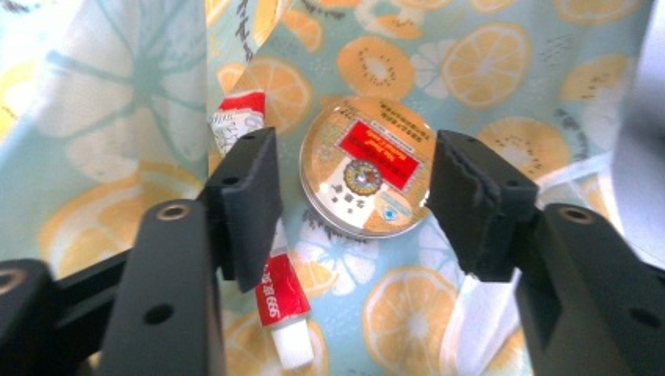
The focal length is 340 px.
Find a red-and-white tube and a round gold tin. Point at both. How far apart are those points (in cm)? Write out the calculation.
Red-and-white tube: pixel (279, 292), depth ≈ 13.6 cm
Round gold tin: pixel (364, 166), depth ≈ 15.8 cm
Difference across the image ≈ 6.3 cm
Depth difference = 15.8 − 13.6 = 2.2 cm
Total distance = √(difference across the image² + depth difference²) = √(6.3² + 2.2²) = 6.7 cm
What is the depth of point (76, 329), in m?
0.065
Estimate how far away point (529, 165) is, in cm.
18.2
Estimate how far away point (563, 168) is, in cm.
17.2
